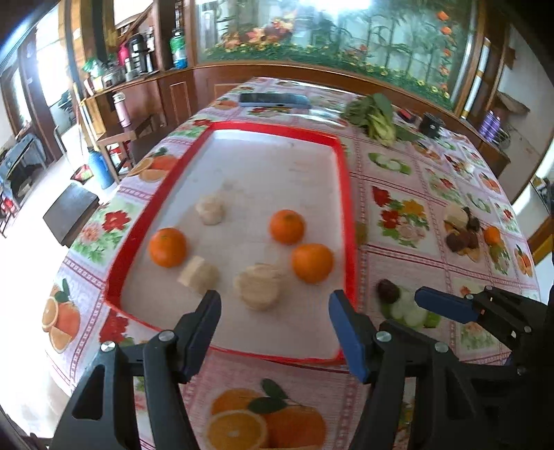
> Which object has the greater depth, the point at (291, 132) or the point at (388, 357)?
point at (291, 132)
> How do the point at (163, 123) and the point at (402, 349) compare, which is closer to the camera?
point at (402, 349)
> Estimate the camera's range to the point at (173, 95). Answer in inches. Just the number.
41.6
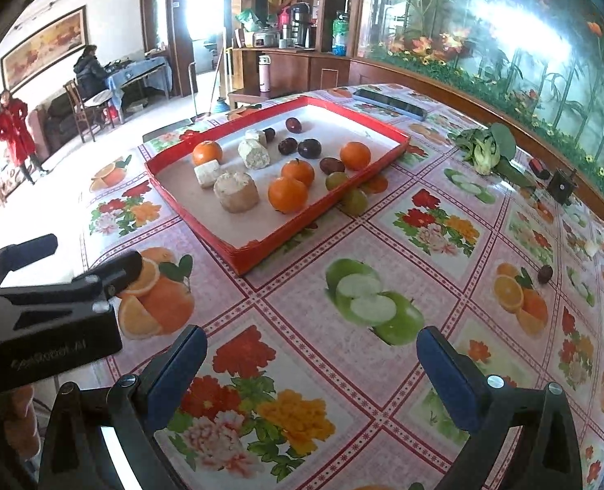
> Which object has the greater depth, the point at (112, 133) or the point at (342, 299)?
point at (112, 133)
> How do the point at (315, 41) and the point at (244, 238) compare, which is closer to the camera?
point at (244, 238)
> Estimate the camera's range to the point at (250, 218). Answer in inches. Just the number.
8.9
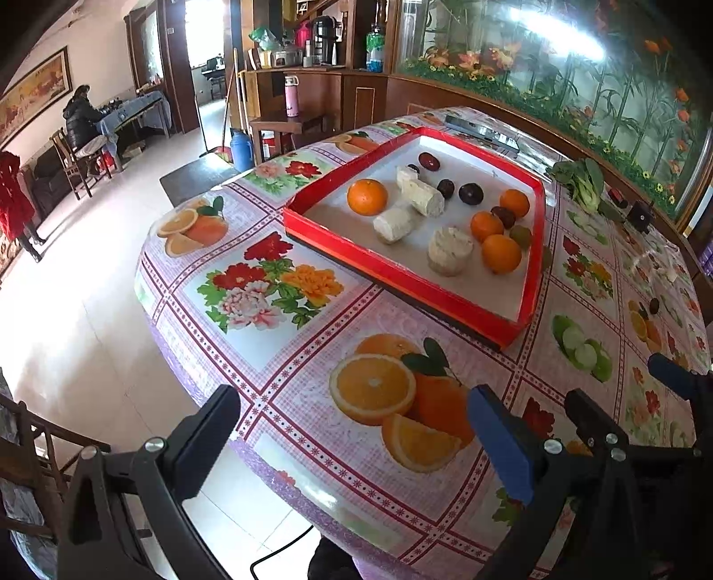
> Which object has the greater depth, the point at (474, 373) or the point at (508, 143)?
point at (508, 143)
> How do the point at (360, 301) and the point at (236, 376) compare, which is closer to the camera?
point at (236, 376)
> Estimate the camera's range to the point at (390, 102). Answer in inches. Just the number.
47.2
